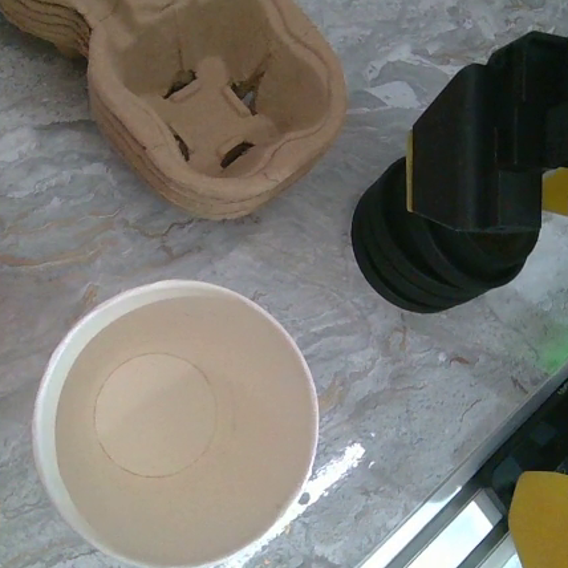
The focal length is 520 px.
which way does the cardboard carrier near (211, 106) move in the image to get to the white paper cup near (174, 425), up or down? Down
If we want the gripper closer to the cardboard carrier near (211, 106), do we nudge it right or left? Left
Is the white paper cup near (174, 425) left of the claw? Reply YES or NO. YES
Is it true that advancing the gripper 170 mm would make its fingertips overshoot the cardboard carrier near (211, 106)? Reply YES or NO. NO
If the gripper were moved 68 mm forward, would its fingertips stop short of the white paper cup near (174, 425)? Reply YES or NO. YES
